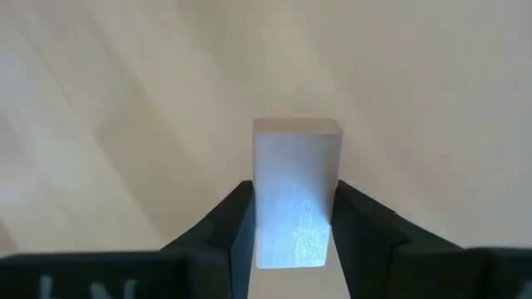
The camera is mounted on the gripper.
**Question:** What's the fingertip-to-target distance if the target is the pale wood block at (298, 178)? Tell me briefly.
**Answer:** Estimated at 17 mm.

